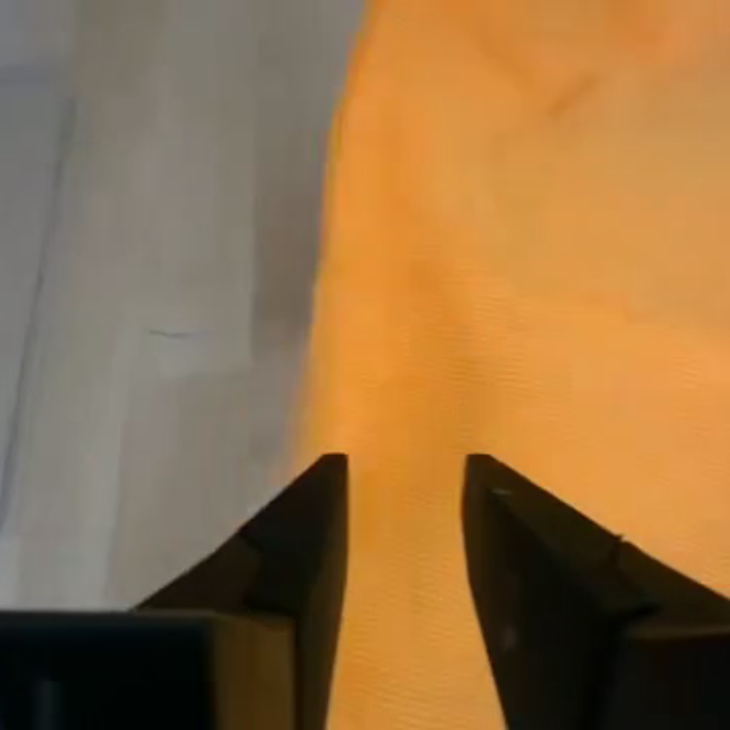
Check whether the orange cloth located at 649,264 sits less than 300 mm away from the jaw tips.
yes

